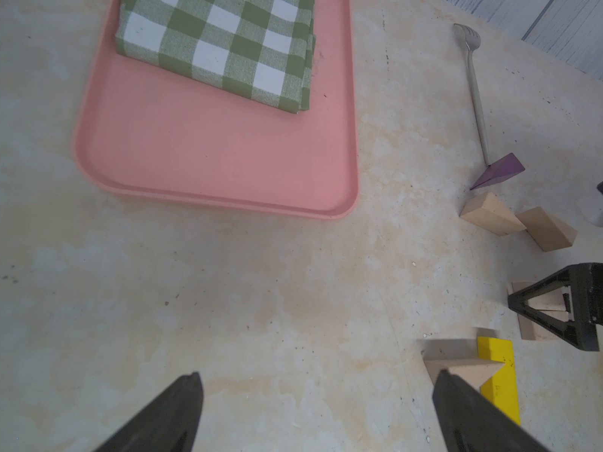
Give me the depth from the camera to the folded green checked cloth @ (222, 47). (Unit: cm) 22.3 centimetres
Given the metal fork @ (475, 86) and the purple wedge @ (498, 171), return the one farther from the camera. the metal fork
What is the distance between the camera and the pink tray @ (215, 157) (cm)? 21.4 centimetres
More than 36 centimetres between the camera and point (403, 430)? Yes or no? no
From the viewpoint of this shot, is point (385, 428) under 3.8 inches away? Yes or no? no
